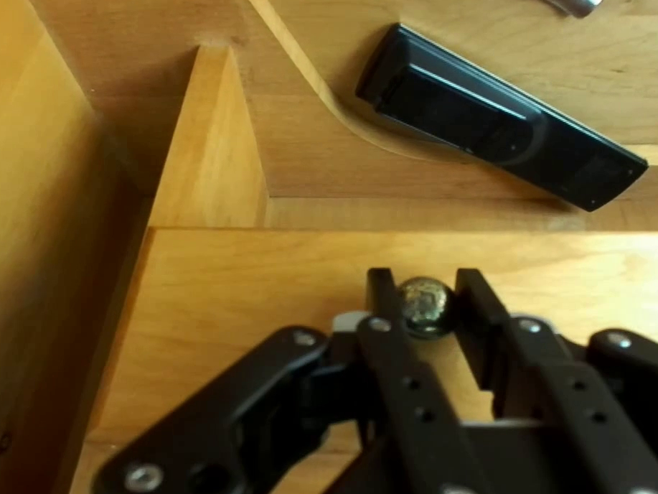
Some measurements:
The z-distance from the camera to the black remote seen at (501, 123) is 0.317 metres.
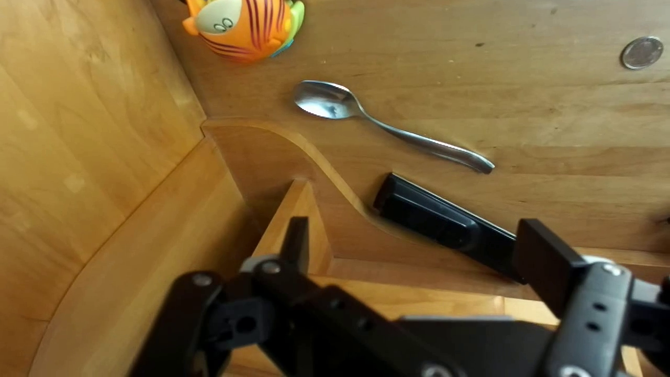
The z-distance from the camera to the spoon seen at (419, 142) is 0.376 metres.
